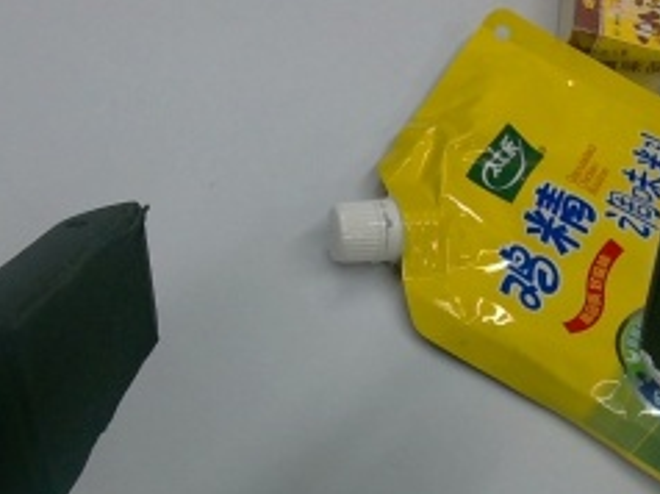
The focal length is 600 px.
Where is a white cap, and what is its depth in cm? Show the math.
Pixel: (367, 231)
Endpoints: (331, 231), (403, 231)
Size in pixels = 403 - 331 = 72 px
Actual size ~ 2.3 cm
Distance from the camera = focal length * actual size / size in pixels = 600 * 2.3 / 72 = 19.2 cm
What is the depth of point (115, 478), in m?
0.163
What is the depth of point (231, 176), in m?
0.218
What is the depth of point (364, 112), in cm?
24.2
